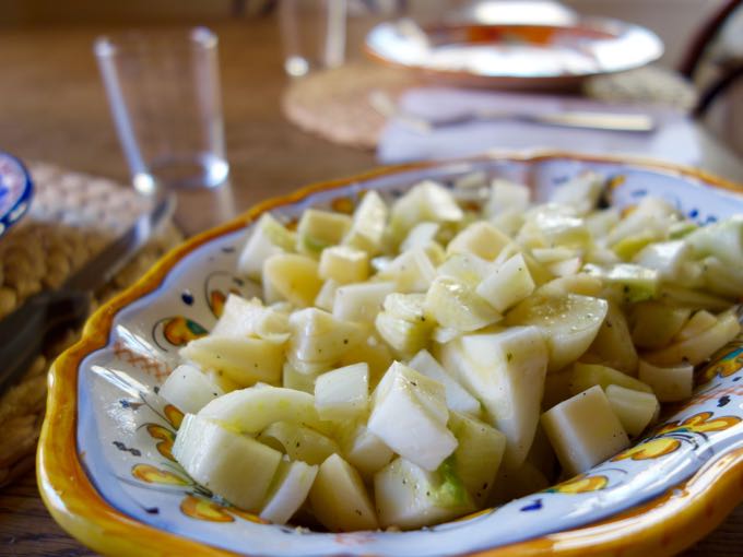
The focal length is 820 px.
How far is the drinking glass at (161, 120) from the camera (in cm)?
56.6
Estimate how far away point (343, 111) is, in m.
0.682
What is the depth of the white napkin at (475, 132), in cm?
56.3
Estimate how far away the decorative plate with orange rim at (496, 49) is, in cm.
68.1
